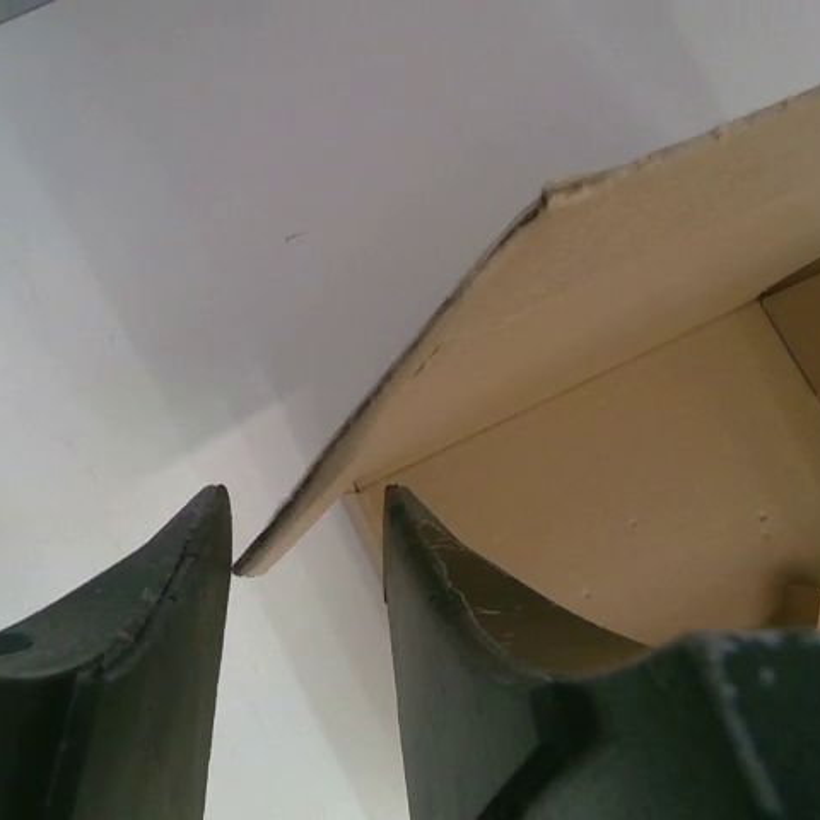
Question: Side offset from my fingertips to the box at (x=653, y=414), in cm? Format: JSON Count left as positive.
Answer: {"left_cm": -18.1}

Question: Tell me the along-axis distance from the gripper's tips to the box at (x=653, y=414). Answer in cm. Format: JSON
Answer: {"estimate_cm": 16.1}

